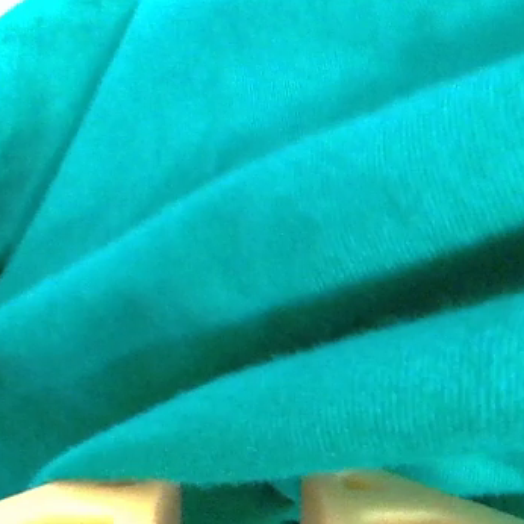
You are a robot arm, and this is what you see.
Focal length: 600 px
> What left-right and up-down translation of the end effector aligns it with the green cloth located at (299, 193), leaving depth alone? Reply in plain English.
0.8 centimeters right and 4.4 centimeters up to line up with the green cloth located at (299, 193).
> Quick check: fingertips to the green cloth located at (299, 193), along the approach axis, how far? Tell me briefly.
The green cloth located at (299, 193): 1.1 centimeters.
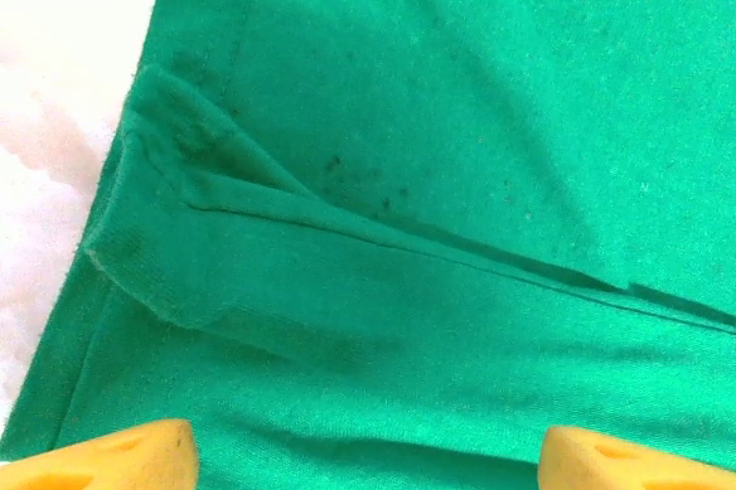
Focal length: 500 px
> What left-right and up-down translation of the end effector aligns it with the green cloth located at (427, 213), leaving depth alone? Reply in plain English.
1.6 centimeters right and 2.6 centimeters up to line up with the green cloth located at (427, 213).
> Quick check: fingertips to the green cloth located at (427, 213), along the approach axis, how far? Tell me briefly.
The green cloth located at (427, 213): 5.9 centimeters.
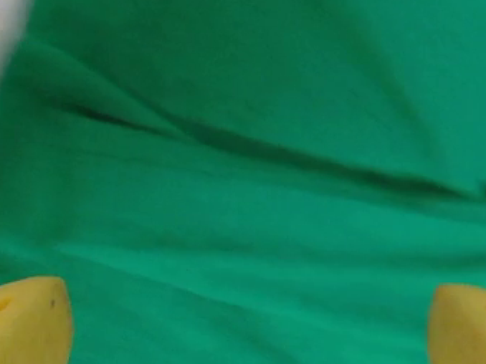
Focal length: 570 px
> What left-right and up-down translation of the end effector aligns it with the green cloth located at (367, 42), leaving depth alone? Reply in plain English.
3.7 centimeters right and 1.0 centimeters up to line up with the green cloth located at (367, 42).
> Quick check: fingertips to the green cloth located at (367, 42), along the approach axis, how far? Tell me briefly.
The green cloth located at (367, 42): 10.2 centimeters.
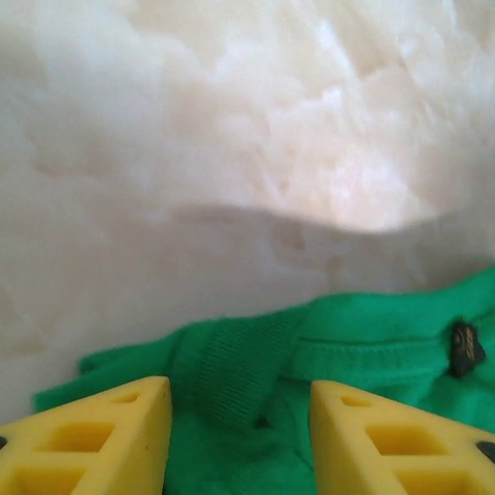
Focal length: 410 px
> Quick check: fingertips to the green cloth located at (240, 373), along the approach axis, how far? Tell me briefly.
The green cloth located at (240, 373): 1.2 centimeters.
